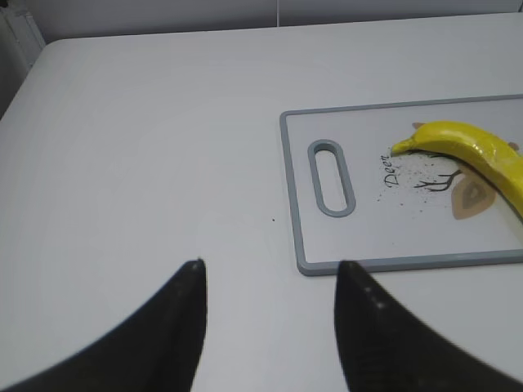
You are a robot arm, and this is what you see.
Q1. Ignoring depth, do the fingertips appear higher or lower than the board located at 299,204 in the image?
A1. lower

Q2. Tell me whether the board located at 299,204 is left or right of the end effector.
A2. right

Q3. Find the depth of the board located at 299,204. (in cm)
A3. 42.2 cm

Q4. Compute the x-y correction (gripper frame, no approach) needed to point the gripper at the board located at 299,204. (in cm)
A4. right: 3.4 cm, then down: 9.5 cm

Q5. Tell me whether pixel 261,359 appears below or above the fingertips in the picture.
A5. below

